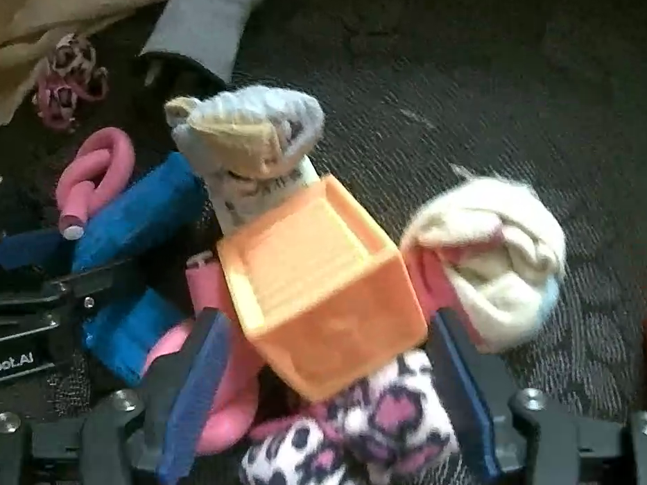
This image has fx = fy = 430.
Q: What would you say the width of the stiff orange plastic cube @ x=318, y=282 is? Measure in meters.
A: 0.052 meters.
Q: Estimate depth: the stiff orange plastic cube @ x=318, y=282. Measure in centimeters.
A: 12.7 centimeters.
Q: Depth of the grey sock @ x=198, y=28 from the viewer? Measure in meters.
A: 0.218 meters.
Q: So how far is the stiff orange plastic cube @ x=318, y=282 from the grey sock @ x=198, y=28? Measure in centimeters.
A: 16.8 centimeters.
